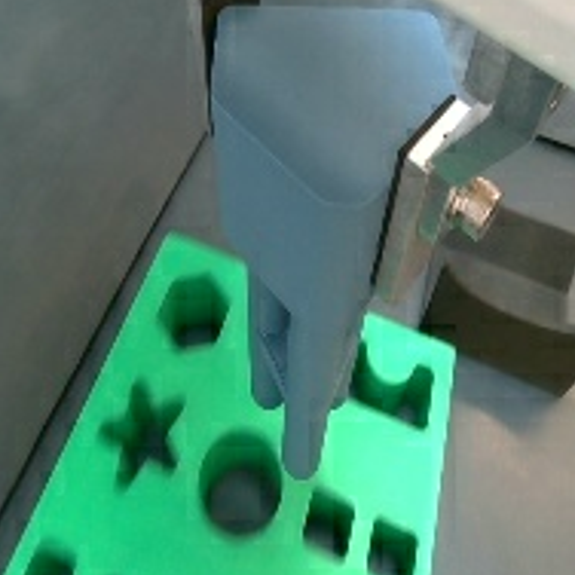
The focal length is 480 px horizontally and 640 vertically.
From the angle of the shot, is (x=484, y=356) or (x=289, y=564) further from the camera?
(x=484, y=356)

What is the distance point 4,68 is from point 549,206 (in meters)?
0.488

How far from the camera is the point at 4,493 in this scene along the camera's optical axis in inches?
13.00

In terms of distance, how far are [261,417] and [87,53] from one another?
263 millimetres

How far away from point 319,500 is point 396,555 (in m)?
0.060

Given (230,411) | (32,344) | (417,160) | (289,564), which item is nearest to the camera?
(417,160)

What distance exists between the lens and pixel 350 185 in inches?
4.98

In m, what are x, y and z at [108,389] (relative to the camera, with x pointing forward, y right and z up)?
(0.322, -0.121, -0.052)

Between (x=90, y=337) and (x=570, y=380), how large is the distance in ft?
1.255

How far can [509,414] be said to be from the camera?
38.2 cm

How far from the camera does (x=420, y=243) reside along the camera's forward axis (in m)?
0.140

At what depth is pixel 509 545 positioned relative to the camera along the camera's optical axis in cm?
33.9

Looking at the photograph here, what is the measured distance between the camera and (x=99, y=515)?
0.937 ft

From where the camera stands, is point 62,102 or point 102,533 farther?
point 62,102

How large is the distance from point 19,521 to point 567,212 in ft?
1.707

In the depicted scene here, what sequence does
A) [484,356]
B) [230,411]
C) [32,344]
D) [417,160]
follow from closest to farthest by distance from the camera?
[417,160] < [230,411] < [32,344] < [484,356]

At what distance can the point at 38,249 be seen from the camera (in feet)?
1.152

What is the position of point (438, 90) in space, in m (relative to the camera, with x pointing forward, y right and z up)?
(0.133, 0.042, 0.041)

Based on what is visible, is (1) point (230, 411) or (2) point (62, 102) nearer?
(1) point (230, 411)

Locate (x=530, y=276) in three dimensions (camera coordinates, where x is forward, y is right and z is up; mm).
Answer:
(429, 216, 7)

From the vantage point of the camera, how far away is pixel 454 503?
0.350 m

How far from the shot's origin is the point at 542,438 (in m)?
0.375

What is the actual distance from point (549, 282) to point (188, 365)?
0.318 m
